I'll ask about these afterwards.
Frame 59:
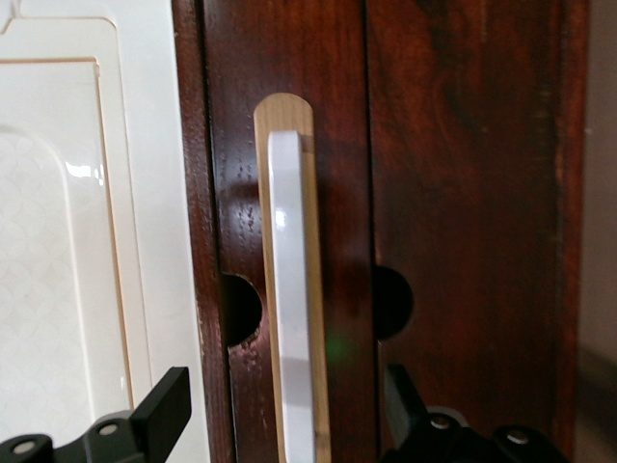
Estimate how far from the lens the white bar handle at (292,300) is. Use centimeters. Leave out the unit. 16.7
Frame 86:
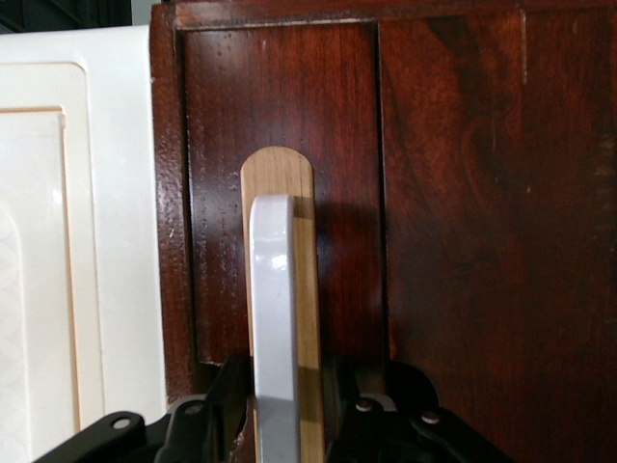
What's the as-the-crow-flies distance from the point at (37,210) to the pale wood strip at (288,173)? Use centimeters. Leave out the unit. 11.2
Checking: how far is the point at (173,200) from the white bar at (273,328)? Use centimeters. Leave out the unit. 7.2
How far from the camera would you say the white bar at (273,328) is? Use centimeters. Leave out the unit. 12.5
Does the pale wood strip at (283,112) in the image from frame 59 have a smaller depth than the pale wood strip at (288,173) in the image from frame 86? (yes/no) no
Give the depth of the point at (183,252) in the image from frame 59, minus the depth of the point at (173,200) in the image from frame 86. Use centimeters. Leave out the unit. 4.1
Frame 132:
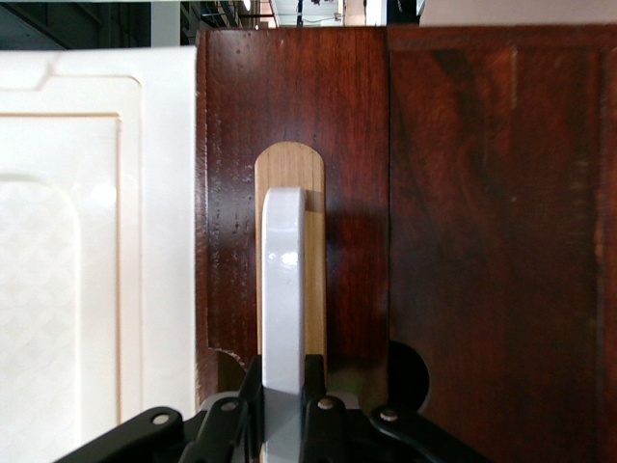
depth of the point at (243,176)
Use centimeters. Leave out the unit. 18.4
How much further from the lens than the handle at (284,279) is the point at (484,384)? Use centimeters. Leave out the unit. 4.4
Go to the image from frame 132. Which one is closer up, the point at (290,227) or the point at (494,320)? point at (290,227)
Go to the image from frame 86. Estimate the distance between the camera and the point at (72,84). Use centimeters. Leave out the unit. 15.9
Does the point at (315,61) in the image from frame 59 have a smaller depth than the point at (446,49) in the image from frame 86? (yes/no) no
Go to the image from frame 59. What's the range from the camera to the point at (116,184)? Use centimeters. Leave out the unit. 19.3
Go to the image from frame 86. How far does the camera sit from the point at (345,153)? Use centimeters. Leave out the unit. 15.3
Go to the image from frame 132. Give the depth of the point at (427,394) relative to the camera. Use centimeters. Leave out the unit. 18.0
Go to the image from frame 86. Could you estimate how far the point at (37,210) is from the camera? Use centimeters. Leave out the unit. 16.3
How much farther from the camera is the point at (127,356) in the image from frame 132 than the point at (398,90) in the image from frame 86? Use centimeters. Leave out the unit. 4.3
